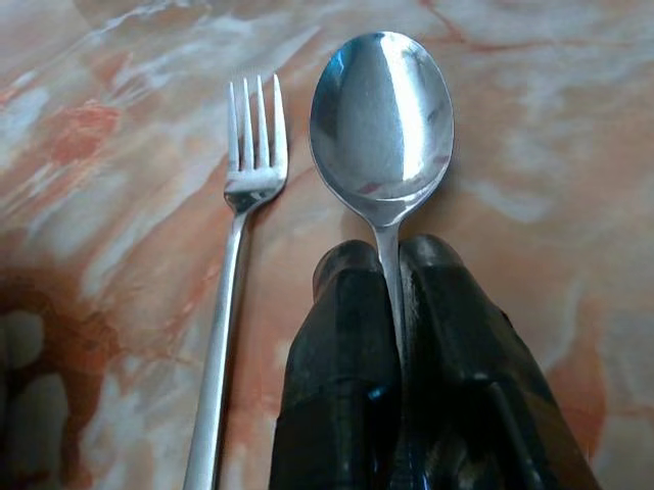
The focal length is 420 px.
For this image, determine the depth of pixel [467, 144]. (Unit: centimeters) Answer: 13.8
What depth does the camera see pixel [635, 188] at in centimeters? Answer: 11.9
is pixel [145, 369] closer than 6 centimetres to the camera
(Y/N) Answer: N
